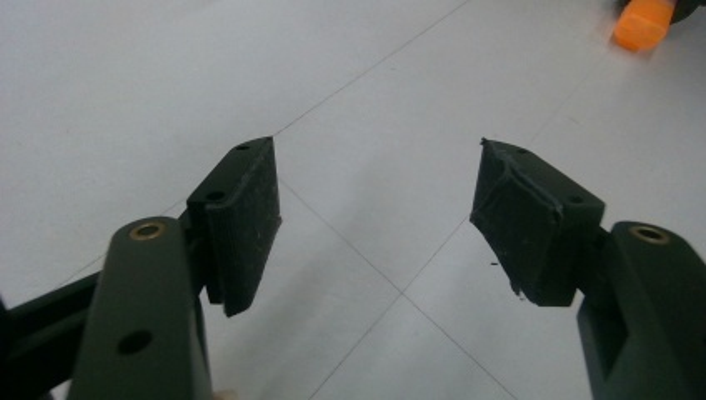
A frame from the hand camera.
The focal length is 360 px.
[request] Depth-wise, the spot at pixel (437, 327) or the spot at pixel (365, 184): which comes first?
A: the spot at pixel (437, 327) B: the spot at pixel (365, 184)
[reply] A: the spot at pixel (437, 327)
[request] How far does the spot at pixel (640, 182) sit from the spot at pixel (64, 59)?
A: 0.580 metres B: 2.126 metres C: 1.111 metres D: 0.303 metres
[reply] D: 0.303 metres
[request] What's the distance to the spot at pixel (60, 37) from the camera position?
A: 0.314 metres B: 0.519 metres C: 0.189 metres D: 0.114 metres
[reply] C: 0.189 metres
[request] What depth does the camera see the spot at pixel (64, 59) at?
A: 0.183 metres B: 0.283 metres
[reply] A: 0.183 metres
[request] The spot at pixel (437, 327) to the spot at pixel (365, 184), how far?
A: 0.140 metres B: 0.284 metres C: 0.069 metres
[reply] C: 0.069 metres
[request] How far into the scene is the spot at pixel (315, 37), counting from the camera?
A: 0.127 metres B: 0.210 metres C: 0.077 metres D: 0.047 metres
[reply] B: 0.210 metres
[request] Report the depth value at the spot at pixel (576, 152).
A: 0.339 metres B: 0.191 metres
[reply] B: 0.191 metres
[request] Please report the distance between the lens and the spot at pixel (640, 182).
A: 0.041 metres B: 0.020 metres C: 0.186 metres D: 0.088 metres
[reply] C: 0.186 metres
